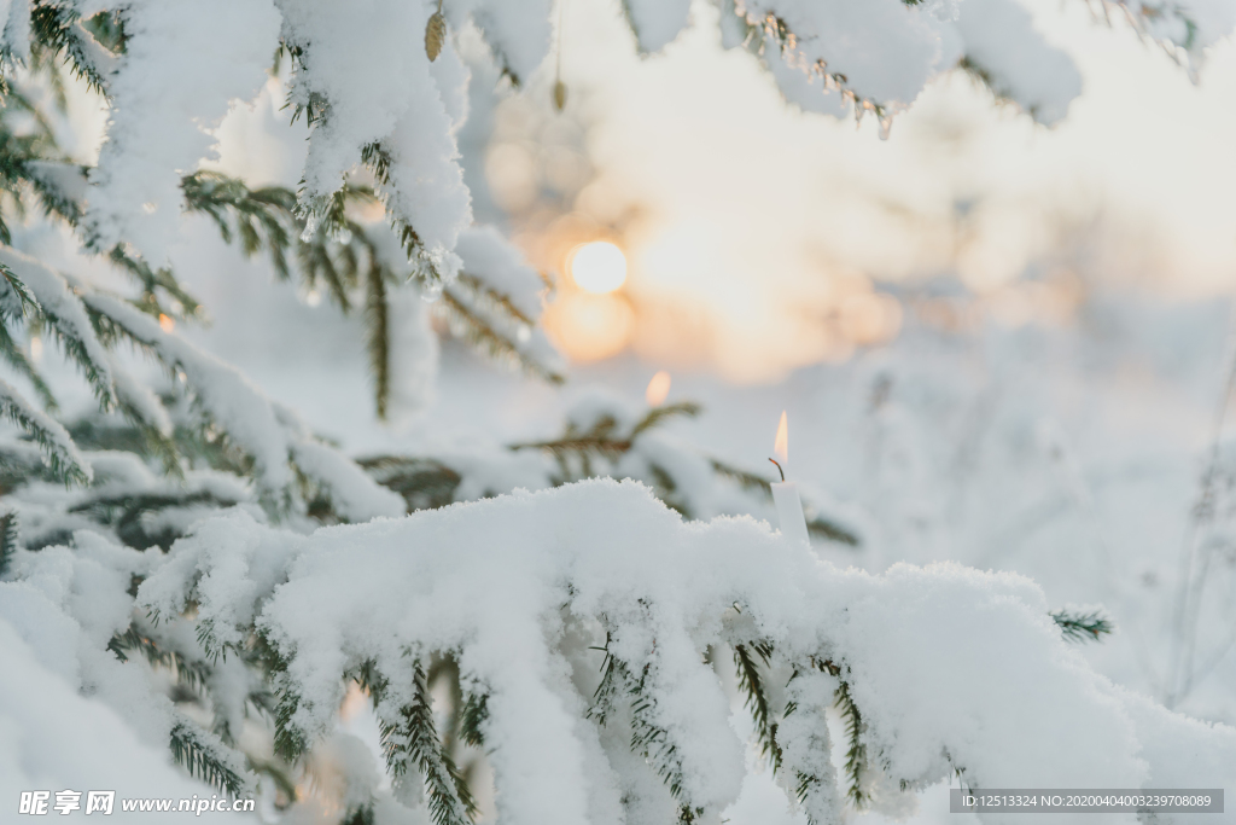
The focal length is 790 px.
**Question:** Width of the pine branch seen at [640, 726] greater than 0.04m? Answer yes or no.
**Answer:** No

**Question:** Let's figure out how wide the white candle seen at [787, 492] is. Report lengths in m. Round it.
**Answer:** 0.01m

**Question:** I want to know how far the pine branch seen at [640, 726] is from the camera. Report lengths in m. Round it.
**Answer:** 0.31m

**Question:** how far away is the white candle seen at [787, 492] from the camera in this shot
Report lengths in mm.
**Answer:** 352mm

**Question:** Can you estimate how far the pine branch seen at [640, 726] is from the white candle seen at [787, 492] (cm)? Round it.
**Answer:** 12cm

